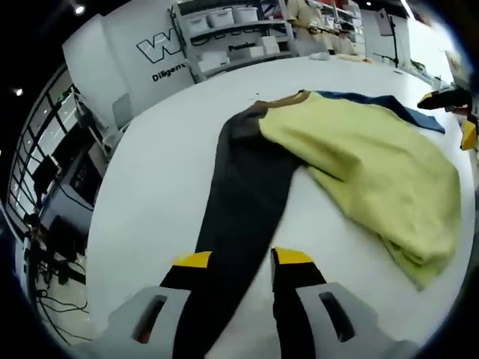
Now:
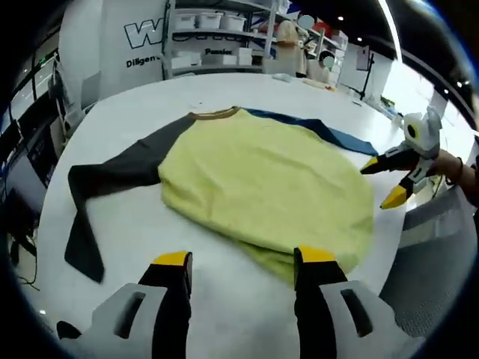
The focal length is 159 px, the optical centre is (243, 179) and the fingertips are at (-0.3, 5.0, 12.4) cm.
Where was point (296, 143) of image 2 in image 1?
[380, 123]
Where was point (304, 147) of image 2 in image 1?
[390, 128]
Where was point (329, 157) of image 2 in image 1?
[414, 137]
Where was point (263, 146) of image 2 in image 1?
[354, 130]
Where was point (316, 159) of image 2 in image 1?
[405, 140]
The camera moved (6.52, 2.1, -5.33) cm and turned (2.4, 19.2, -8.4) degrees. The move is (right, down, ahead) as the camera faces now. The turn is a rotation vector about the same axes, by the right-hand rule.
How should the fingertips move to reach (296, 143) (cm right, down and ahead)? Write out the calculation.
In image 1: (380, 123)
Lens distortion: too large to triangulate
Depth: about 30.8 cm
Right of the camera: about 10.8 cm
Down from the camera: about -7.4 cm
From the fingertips = (right, down, depth) - fingertips = (10.8, -7.4, 30.8) - (-0.3, 5.0, 12.4) = (11.1, -12.4, 18.4) cm
Between the fingers? no
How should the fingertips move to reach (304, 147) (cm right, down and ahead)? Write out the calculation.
In image 1: (390, 128)
Lens distortion: too large to triangulate
Depth: about 30.1 cm
Right of the camera: about 12.5 cm
Down from the camera: about -6.4 cm
From the fingertips = (right, down, depth) - fingertips = (12.5, -6.4, 30.1) - (-0.3, 5.0, 12.4) = (12.8, -11.4, 17.7) cm
Between the fingers? no
